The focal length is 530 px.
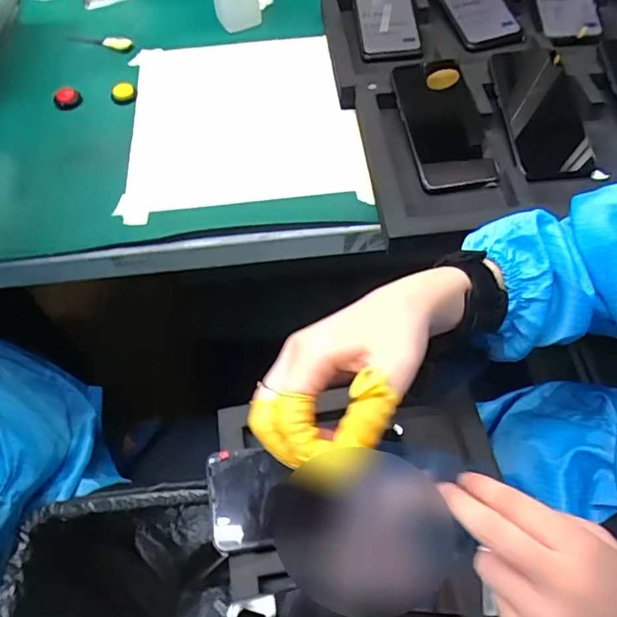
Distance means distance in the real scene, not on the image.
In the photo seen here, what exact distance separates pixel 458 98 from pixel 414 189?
0.735m

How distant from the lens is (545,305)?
0.342 meters

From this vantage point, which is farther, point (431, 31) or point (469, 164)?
point (469, 164)

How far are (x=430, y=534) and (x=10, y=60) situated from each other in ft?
2.608

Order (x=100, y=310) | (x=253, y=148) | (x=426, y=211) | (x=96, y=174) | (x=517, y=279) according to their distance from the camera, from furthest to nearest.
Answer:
(x=100, y=310), (x=253, y=148), (x=96, y=174), (x=426, y=211), (x=517, y=279)

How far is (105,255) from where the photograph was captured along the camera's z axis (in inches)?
20.44

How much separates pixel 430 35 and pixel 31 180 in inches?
21.01

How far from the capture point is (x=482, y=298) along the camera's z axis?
332 millimetres

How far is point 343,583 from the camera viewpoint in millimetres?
387

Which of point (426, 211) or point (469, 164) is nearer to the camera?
point (426, 211)

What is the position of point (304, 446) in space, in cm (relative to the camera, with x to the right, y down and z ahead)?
(-0.2, 6.8, 26.0)

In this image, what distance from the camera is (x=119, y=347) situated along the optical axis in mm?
1071

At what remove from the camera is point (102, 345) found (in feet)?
3.470

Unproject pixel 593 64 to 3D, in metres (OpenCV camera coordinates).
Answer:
(0.307, -0.263, 0.568)

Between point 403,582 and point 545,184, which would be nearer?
point 403,582

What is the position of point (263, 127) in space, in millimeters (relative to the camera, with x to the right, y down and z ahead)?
(-70, -284, 830)

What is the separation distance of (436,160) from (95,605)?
1.173 meters

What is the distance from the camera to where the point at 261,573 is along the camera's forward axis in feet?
1.305

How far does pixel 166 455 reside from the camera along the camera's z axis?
113.0 centimetres

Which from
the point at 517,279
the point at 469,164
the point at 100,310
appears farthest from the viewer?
the point at 469,164

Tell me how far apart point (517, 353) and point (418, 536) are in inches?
6.09

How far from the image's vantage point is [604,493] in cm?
43.0

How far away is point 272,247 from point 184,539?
0.337 m
